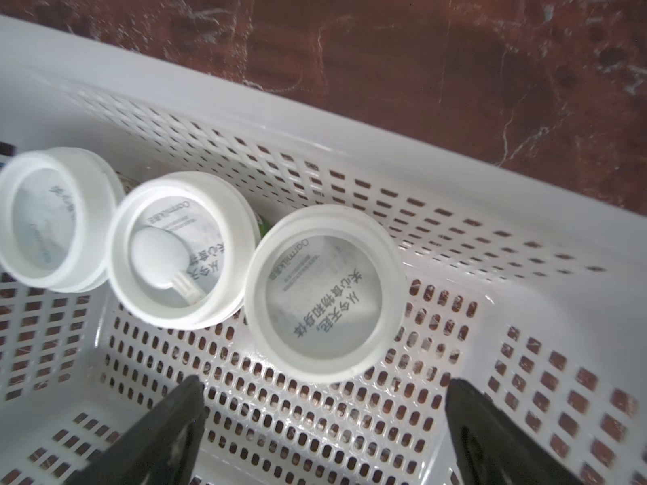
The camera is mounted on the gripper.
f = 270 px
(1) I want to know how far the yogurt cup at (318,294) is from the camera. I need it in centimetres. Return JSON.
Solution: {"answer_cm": 12.2}
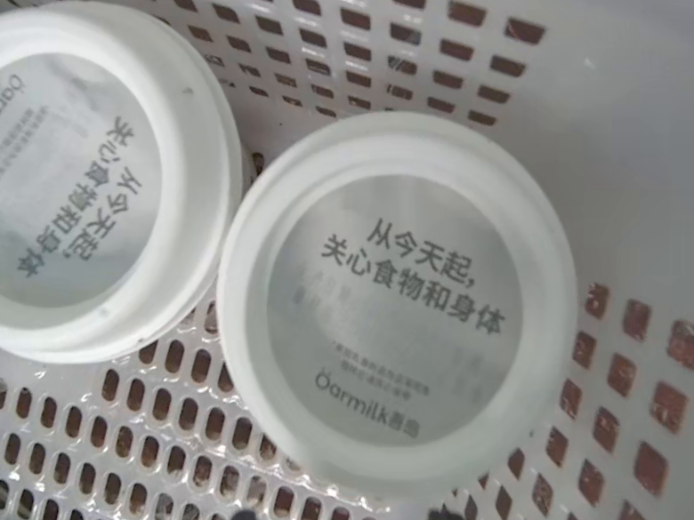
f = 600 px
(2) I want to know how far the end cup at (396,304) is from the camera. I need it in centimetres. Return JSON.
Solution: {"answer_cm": 11.7}
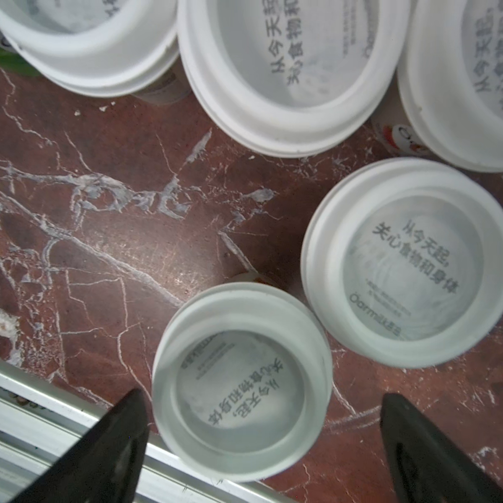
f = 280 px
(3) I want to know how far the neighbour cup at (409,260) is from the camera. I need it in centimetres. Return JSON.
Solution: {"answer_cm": 10.4}
